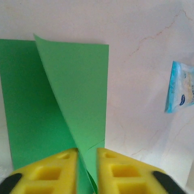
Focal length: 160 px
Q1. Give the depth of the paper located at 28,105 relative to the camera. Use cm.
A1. 10.6

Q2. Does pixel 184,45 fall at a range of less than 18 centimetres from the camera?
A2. No.

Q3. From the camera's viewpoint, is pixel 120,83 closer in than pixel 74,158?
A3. No.

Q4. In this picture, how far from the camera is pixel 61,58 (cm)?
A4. 11.8

